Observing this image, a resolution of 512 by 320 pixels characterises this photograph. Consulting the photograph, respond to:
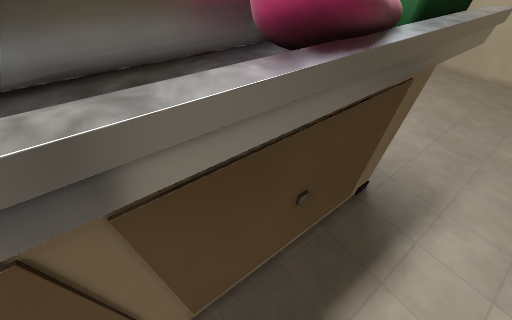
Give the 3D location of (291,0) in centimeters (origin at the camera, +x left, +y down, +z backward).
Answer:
(-4.5, -20.4, -26.7)

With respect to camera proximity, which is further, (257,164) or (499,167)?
(499,167)

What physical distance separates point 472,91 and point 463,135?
3.355 ft

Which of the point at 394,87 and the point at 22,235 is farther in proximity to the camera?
the point at 394,87

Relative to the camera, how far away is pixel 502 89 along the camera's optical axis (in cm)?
226.1

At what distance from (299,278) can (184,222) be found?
0.695 meters

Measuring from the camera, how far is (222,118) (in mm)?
220

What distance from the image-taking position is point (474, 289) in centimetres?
86.7

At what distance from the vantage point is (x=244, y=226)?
57.1 cm

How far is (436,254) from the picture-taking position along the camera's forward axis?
3.178 feet

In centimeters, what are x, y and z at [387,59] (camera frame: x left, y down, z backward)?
(-22.4, -17.1, -35.6)

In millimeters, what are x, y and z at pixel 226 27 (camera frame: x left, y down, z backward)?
(56, -250, -394)

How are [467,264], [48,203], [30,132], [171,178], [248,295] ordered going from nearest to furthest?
[30,132] → [48,203] → [171,178] → [248,295] → [467,264]

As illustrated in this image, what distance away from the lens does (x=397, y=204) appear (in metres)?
1.165

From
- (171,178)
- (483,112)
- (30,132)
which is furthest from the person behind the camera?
(483,112)

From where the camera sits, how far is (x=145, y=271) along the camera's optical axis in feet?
1.423

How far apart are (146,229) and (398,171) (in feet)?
4.884

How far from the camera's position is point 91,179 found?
0.608 ft

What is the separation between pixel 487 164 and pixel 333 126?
162.1 centimetres

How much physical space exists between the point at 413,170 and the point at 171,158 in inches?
62.66

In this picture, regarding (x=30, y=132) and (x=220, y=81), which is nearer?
(x=30, y=132)

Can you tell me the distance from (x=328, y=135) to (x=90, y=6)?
51.4 centimetres

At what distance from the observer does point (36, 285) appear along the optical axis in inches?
11.34
